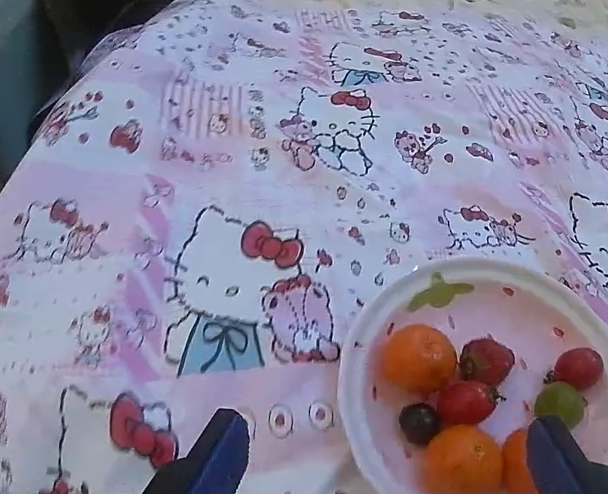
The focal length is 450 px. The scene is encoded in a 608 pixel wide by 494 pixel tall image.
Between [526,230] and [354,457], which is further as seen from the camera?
[526,230]

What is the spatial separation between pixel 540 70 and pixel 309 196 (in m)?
0.405

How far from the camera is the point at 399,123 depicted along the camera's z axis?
42.4 centimetres

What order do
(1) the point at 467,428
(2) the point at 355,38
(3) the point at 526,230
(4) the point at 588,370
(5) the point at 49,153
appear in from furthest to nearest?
(2) the point at 355,38
(3) the point at 526,230
(5) the point at 49,153
(4) the point at 588,370
(1) the point at 467,428

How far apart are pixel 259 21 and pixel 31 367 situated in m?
0.528

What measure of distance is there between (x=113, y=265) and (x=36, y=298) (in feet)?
0.191

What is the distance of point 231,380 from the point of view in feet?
0.816

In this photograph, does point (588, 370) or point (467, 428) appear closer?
point (467, 428)

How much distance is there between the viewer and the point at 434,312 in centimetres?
29.1

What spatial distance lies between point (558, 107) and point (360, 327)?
0.391 meters

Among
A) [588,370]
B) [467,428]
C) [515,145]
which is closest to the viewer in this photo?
[467,428]

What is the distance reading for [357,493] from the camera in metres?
0.213

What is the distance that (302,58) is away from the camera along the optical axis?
1.691ft

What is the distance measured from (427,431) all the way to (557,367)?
100 mm

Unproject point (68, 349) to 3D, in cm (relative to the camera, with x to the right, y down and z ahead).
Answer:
(-14.4, 5.6, 23.8)

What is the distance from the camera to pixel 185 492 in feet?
0.256

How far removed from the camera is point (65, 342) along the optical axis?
9.47 inches

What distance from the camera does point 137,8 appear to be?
75.6 centimetres

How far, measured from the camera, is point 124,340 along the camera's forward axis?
0.821 ft

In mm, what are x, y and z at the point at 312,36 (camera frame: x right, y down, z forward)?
(1, -297, 582)

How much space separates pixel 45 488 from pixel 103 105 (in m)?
0.294

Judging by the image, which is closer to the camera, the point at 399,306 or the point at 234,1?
the point at 399,306

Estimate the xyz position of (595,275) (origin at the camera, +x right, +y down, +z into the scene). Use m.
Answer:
(0.231, 0.018, 0.304)
